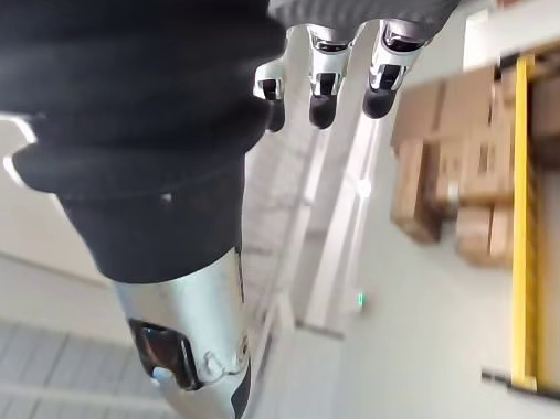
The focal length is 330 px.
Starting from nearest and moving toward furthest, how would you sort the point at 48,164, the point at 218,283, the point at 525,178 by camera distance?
the point at 48,164 < the point at 218,283 < the point at 525,178

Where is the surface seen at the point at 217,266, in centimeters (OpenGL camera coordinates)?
(-1.2, -1.1, -6.6)

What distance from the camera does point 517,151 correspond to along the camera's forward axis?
107.3 centimetres

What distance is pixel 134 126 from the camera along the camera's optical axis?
0.163ft

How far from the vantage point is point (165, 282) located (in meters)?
0.060

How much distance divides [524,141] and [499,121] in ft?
0.549

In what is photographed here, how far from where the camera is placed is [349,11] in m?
0.073

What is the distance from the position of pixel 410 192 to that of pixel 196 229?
1.416 meters

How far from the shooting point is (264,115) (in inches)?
2.43

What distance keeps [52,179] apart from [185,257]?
0.99 inches

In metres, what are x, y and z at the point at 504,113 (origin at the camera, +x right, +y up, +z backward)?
(0.804, 0.348, -1.202)

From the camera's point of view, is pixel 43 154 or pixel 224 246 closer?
pixel 43 154

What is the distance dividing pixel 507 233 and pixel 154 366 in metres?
1.348

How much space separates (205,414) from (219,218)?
52 millimetres

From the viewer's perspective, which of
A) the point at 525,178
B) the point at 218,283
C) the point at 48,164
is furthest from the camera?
the point at 525,178

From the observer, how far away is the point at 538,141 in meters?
1.095

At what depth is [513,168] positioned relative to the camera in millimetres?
1135

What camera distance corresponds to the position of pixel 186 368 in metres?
0.070

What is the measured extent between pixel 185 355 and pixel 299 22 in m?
0.079

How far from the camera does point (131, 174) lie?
0.053 m

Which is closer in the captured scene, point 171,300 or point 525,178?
point 171,300

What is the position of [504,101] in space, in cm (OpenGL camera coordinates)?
(81.7, 39.4, -122.0)

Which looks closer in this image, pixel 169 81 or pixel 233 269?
pixel 169 81
